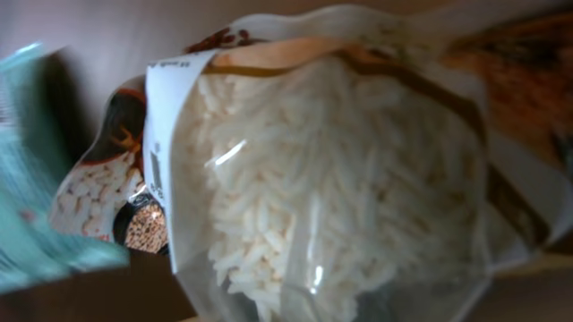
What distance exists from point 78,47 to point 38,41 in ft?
0.068

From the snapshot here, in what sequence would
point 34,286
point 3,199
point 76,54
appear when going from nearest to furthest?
1. point 3,199
2. point 76,54
3. point 34,286

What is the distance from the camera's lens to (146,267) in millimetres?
204

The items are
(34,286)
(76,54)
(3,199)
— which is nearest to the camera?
(3,199)

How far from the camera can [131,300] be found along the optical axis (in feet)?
0.683

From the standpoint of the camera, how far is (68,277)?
197mm

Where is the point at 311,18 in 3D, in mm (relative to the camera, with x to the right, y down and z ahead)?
(14, -88, 178)

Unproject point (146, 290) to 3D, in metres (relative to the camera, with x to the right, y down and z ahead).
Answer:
(-0.103, 0.093, 0.208)

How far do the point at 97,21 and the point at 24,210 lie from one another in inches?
4.33

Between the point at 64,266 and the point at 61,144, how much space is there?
0.077 meters

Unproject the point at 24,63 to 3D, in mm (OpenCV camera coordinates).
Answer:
(-136, -50, 148)

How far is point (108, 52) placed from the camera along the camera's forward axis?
16.8 cm

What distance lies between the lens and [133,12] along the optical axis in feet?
0.544

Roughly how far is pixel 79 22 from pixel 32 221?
0.367 feet

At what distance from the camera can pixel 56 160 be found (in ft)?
0.512

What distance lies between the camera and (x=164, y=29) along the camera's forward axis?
0.557ft

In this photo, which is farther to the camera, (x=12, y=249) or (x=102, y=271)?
(x=102, y=271)

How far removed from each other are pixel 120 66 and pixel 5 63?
51mm

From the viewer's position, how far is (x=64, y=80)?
169 millimetres

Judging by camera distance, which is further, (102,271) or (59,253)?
(102,271)

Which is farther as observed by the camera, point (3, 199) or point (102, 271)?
point (102, 271)

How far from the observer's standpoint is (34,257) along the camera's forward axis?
16.1 centimetres

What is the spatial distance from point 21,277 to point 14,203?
57mm
